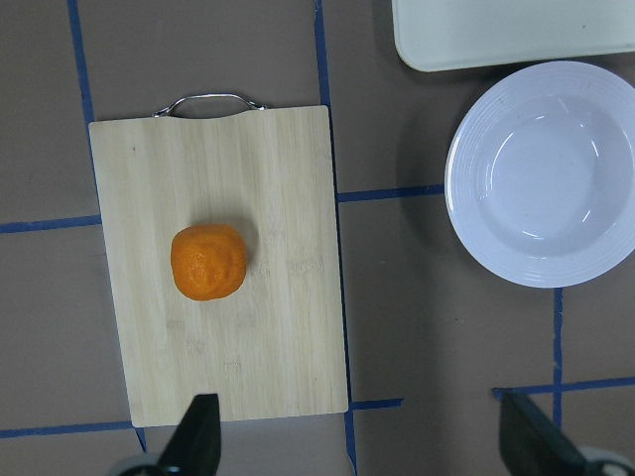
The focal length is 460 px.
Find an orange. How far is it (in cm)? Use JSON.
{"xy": [208, 255], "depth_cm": 41.8}
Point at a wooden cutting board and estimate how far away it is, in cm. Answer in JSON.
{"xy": [263, 346], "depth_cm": 50.2}
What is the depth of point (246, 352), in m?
0.50
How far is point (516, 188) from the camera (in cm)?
47.7
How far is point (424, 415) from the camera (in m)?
0.53
